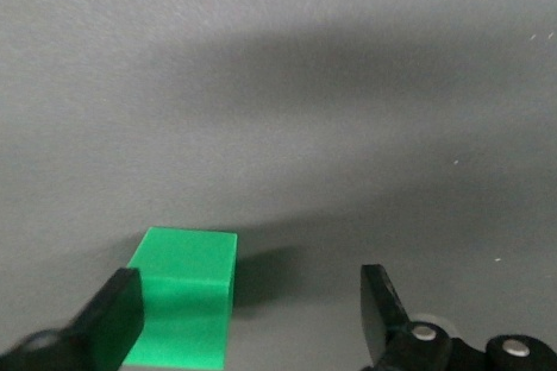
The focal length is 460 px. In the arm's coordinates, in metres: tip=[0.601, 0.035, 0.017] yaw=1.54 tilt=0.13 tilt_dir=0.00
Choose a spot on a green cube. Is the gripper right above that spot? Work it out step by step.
Green cube: at (187, 266)
Spot straight below the gripper: (255, 277)
Offset right in the image ≈ -0.021 m
Offset up in the image ≈ 0.019 m
Image right, in the arm's axes = (cos(yaw), sin(yaw)) = (cos(1.54), sin(1.54)) = (0.031, 1.000)
Image up, in the arm's axes = (-sin(yaw), cos(yaw)) = (-1.000, 0.031)
Move = offset right × image right + offset up × image up = -0.021 × (0.031, 1.000) + 0.019 × (-1.000, 0.031) = (-0.020, -0.020) m
Target = tip + move = (0.601, 0.035) + (-0.020, -0.020) = (0.581, 0.015) m
Length of the move = √((-0.020)² + (-0.020)²) = 0.028 m
Lined up (within 0.02 m)? 0.028 ≥ 0.02, so no
